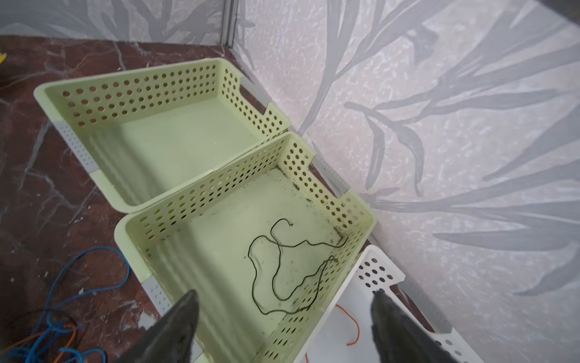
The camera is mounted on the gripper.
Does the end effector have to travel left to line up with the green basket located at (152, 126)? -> Yes.
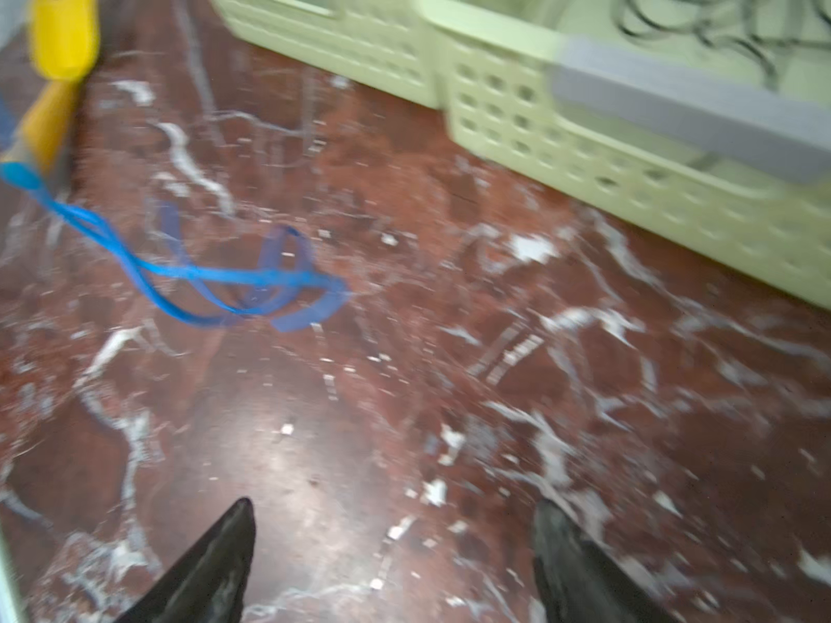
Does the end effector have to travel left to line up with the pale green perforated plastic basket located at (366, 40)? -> Yes.
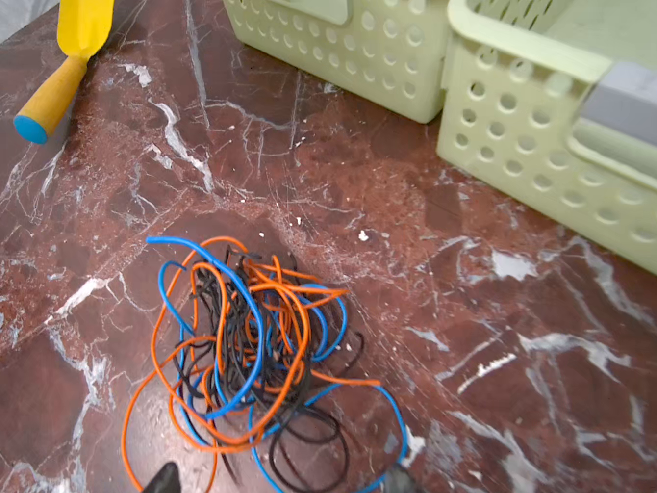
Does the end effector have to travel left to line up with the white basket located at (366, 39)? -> No.
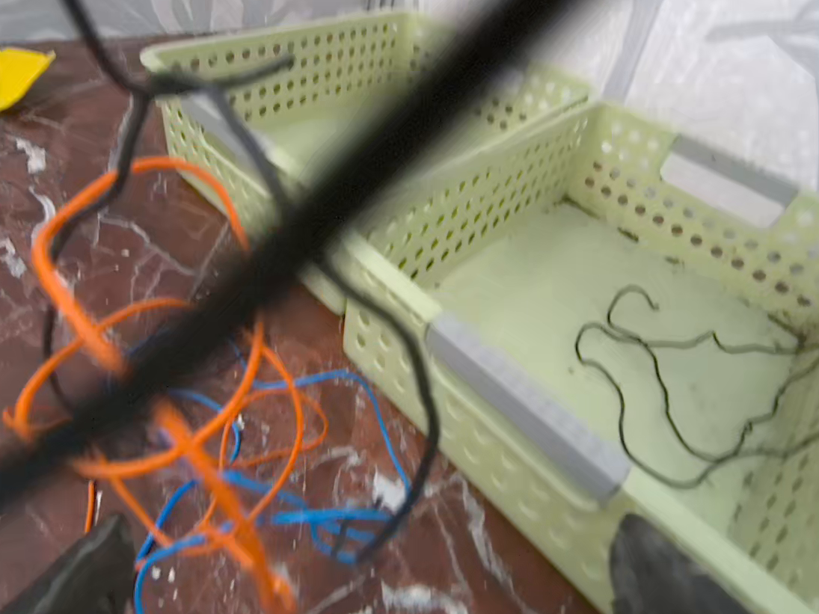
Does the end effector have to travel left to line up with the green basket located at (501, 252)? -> No.
